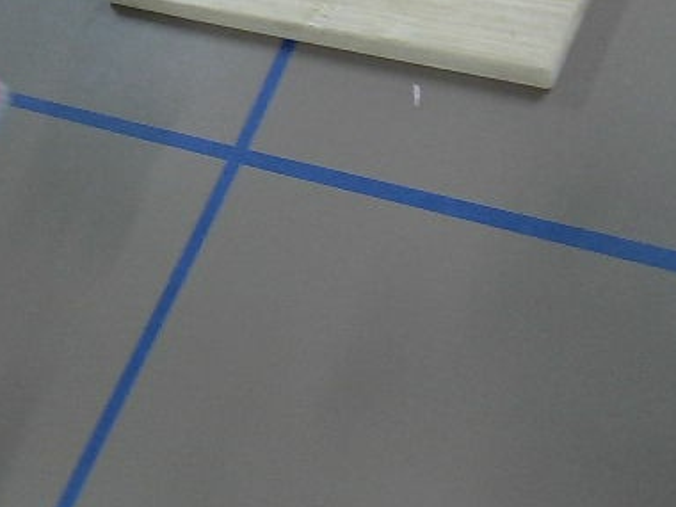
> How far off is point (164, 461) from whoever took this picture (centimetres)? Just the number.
42
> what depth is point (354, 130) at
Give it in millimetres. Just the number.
467
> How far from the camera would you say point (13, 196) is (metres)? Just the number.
0.54
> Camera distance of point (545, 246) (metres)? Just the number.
0.40
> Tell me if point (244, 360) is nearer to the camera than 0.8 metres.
yes
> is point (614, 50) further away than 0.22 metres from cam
yes
